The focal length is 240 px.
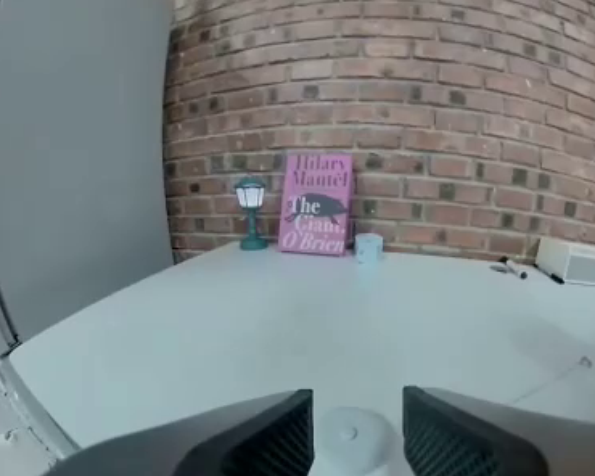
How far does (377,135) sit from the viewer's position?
22.02 inches

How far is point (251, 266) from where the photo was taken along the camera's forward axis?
51.9 cm

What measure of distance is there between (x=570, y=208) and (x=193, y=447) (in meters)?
0.837

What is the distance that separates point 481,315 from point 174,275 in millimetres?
554

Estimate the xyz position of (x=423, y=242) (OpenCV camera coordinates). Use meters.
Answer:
(0.320, 0.004, 0.566)

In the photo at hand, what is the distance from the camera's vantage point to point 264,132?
653mm

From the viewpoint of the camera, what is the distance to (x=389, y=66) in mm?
515

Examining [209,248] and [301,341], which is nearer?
[301,341]

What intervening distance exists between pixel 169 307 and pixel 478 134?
72.9cm

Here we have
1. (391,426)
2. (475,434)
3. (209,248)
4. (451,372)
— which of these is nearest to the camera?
(475,434)

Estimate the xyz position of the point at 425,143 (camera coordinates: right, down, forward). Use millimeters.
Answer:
(296, -239, 523)

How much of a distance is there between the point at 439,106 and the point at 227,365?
66.3cm

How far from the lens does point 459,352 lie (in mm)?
203

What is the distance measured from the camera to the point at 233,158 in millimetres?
697

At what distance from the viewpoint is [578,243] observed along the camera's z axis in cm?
37.8

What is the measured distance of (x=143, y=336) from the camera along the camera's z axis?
279 mm

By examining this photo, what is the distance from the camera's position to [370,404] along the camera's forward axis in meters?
0.162

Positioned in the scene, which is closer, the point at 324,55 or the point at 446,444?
the point at 446,444

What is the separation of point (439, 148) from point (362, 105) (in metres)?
0.216

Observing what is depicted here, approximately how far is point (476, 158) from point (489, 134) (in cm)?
7.1

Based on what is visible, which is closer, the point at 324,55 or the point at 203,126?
the point at 324,55

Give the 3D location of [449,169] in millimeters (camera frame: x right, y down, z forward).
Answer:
(359, -180, 513)

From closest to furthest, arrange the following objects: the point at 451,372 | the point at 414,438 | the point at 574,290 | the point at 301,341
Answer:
1. the point at 414,438
2. the point at 451,372
3. the point at 301,341
4. the point at 574,290
